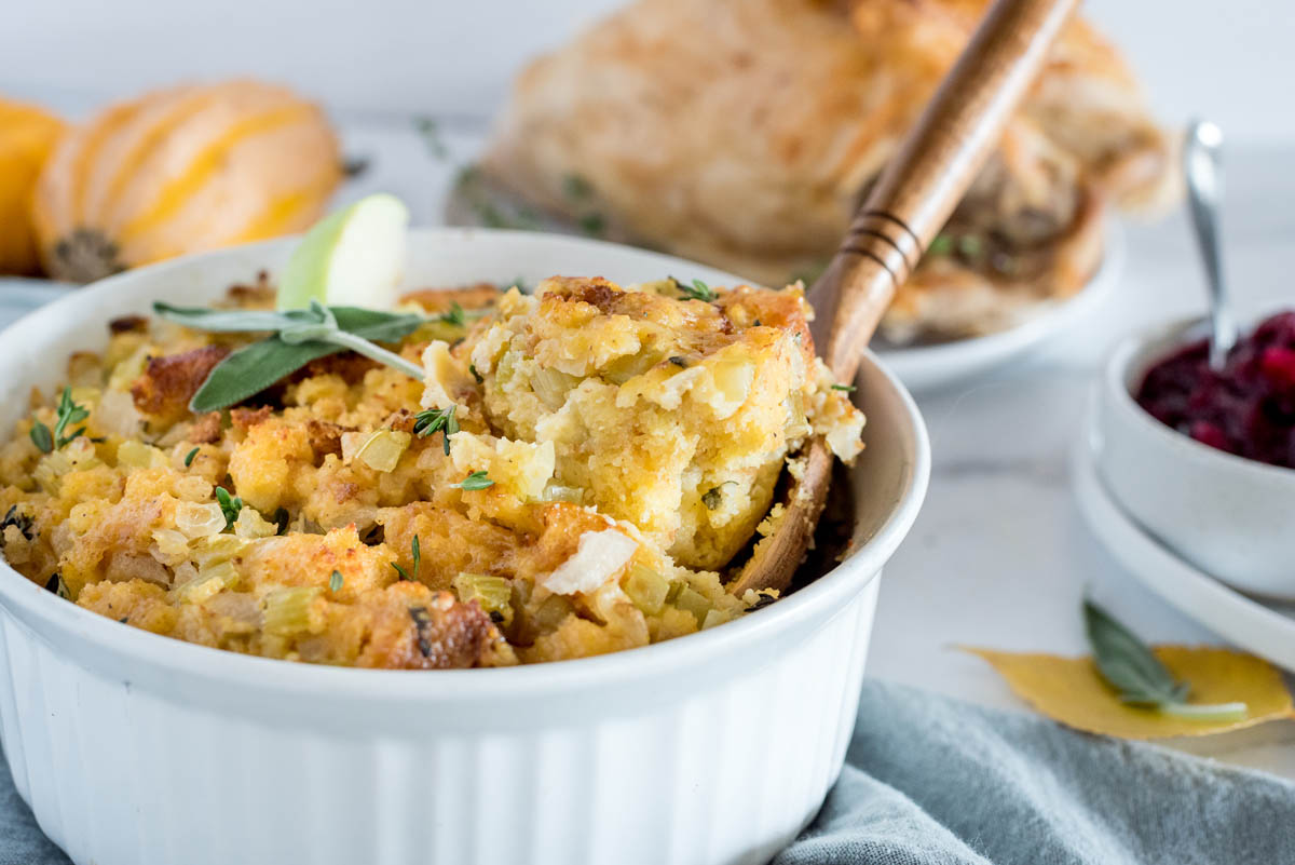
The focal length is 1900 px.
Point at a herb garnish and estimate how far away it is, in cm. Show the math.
Position in the image: (287, 343)
Opposite edges: (158, 314), (422, 320)
Size in the image = sqrt((422 - 158)^2 + (320 - 314)^2) = 264 px
Physical size ≈ 5.4 cm
Distance from the camera = focal length * physical size / size in the image = 1900 * 5.4 / 264 = 38.9 cm
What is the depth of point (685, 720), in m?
0.33
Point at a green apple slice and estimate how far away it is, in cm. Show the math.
Position in the image: (350, 258)
Opposite edges: (280, 308), (408, 214)
Size in the image = sqrt((408 - 280)^2 + (308 - 214)^2) = 159 px
Physical size ≈ 3.5 cm
Distance from the camera = focal length * physical size / size in the image = 1900 * 3.5 / 159 = 41.8 cm
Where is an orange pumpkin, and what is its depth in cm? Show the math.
Position in the image: (182, 176)
Opposite edges: (35, 218), (336, 137)
Size in the image = sqrt((336 - 35)^2 + (218 - 137)^2) = 312 px
Physical size ≈ 10.2 cm
Distance from the camera = focal length * physical size / size in the image = 1900 * 10.2 / 312 = 62.1 cm
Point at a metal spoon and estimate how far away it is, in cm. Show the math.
Position in the image: (1209, 227)
Opposite edges: (1198, 121), (1222, 366)
Size in the image = sqrt((1222 - 1198)^2 + (366 - 121)^2) = 246 px
Physical size ≈ 7.1 cm
Distance from the camera = focal length * physical size / size in the image = 1900 * 7.1 / 246 = 54.8 cm
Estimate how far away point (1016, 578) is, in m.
0.49
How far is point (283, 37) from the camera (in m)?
0.79
